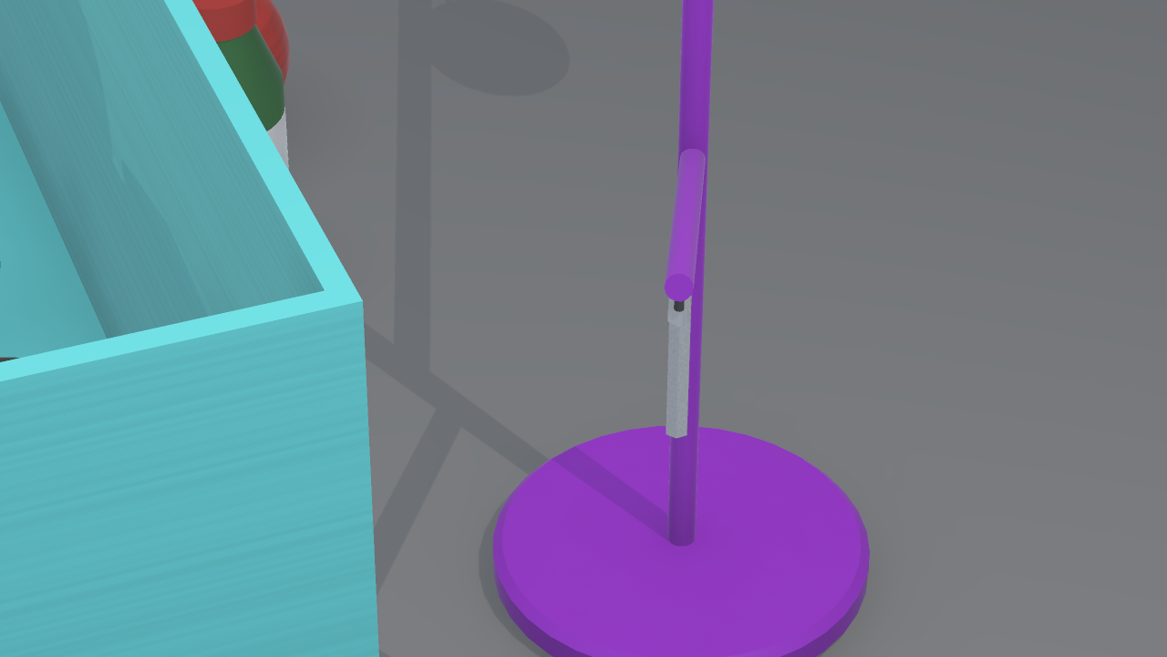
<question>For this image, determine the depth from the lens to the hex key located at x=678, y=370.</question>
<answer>The camera is 833 mm from the hex key located at x=678, y=370.</answer>
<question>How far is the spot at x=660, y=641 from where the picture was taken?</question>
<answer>Around 972 mm.</answer>
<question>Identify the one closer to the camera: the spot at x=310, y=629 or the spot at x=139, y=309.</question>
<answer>Pretty sure it's the spot at x=310, y=629.</answer>
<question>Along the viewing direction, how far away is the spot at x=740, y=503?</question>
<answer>It's 1026 mm away.</answer>
